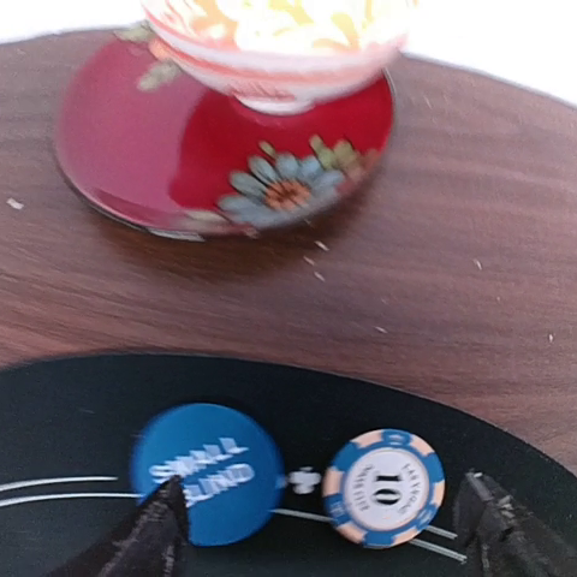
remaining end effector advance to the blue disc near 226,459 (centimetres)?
2.7 centimetres
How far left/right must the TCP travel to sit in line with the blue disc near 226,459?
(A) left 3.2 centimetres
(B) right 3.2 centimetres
A
